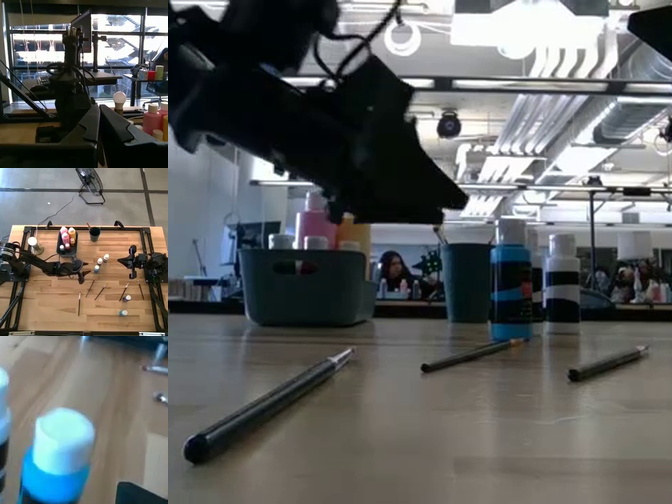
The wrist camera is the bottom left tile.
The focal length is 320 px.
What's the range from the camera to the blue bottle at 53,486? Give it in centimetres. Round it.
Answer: 15 centimetres.
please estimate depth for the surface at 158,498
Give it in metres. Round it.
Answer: 0.09 metres.
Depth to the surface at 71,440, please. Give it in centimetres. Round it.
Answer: 14 centimetres.
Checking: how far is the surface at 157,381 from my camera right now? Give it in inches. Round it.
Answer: 17 inches.
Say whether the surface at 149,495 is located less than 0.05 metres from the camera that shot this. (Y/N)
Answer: N.
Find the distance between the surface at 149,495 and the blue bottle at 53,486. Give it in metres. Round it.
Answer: 0.06 metres.
